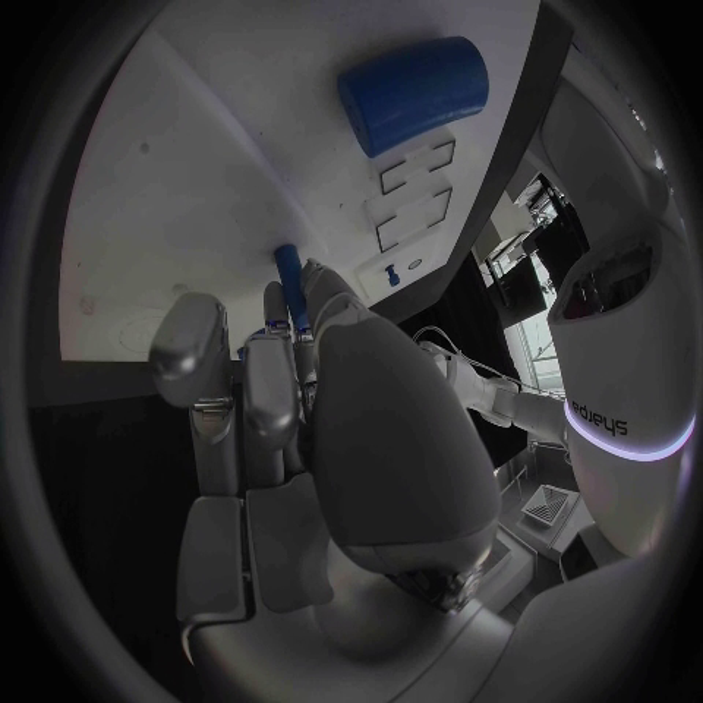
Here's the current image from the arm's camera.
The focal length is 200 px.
Q1. Pixel (337,180): less than 20 centimeters from camera? (yes/no)
A1. yes

Q2. Find the distance between pixel (229,179) and the camera. Use cm. Round it.
A2. roughly 6 centimeters

Q3. What is the depth value of pixel (475,279) (cm)? Round it.
A3. roughly 127 centimeters

Q4. Depth estimate for pixel (489,346), please. Use cm. Round it.
A4. roughly 125 centimeters

